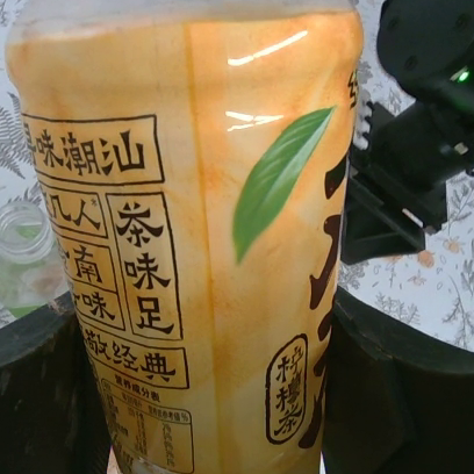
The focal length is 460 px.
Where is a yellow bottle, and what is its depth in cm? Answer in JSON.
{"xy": [192, 225], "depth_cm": 6.7}
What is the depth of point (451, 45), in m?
0.207
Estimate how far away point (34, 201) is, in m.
0.429
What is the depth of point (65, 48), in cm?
6.1
